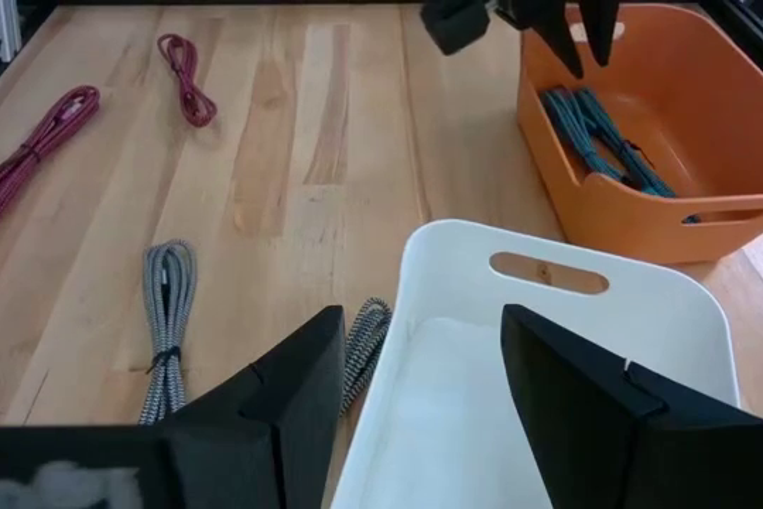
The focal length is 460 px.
Input: Would a gripper starting at the left edge of the image have more or less risk of hitting the orange bin at (688, 142) than one at the right edge?
Output: less
Input: Which way does the orange bin at (688, 142) travel if it's shoved inward, toward the photo's middle, right or left?
Output: left
